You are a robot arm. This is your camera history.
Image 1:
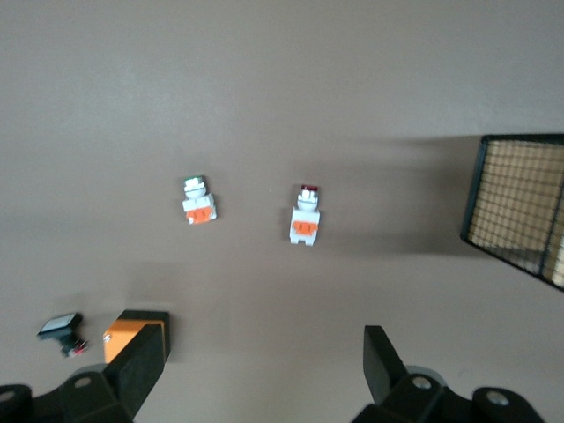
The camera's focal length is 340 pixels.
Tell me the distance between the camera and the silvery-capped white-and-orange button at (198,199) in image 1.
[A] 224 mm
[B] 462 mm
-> B
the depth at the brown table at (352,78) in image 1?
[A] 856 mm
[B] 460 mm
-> B
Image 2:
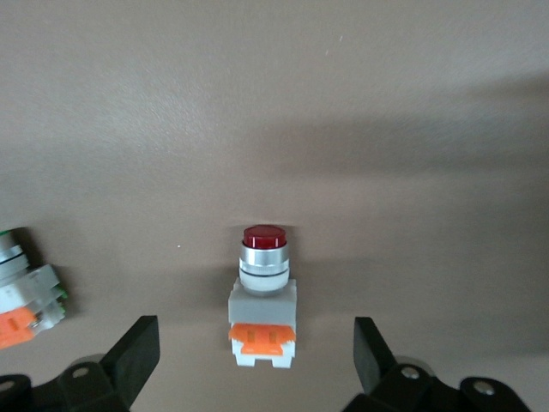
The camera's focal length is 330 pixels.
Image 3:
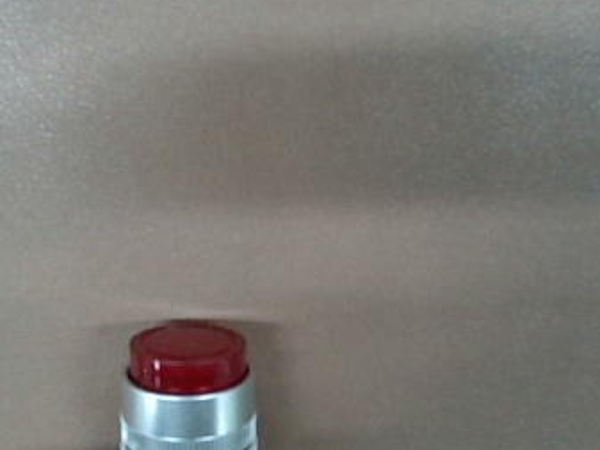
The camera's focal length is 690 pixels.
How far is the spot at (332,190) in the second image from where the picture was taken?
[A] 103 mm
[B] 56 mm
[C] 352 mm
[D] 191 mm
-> D
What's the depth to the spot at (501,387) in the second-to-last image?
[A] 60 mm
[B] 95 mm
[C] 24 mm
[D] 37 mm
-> B
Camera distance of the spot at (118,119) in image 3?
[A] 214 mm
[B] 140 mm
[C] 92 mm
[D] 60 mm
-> B
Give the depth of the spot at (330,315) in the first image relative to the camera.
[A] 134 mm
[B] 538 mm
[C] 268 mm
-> B
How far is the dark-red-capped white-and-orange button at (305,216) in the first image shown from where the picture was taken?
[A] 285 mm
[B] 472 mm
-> B
